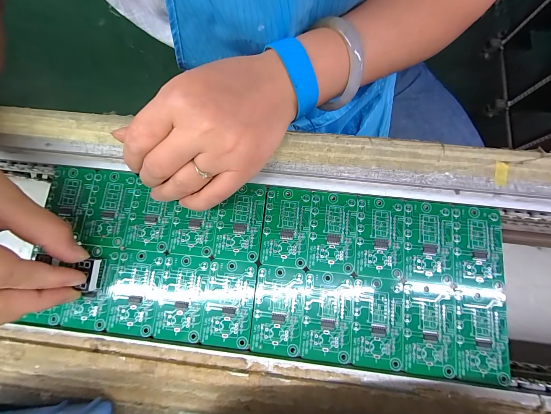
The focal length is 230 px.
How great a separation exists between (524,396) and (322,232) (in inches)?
6.62

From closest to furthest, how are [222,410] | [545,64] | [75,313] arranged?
[222,410], [75,313], [545,64]

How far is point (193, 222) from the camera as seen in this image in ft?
0.62

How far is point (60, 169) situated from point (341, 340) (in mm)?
269

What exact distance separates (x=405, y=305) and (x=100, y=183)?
0.860 feet

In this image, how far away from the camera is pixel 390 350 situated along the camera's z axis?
6.55 inches

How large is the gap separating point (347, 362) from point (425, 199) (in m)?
0.14

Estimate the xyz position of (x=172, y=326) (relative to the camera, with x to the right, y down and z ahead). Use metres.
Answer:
(-0.078, 0.089, 0.175)

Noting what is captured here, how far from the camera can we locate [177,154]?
0.471 feet

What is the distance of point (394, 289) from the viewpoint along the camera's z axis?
0.17m

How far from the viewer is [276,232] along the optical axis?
0.18m

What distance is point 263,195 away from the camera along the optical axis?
0.19 meters

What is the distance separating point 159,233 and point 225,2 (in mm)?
183

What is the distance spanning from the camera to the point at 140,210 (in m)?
0.19

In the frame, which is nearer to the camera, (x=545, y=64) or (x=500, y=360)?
(x=500, y=360)

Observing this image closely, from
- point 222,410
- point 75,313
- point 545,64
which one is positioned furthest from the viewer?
point 545,64

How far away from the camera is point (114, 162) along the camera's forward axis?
195 millimetres

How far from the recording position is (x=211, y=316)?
17.6 cm

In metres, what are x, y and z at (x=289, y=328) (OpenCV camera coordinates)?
(0.011, 0.089, 0.172)

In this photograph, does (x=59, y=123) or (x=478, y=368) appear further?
(x=59, y=123)

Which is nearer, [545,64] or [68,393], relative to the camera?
[68,393]

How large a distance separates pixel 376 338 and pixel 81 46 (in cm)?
160.2

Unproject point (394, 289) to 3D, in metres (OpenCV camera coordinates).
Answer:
(0.089, 0.061, 0.173)
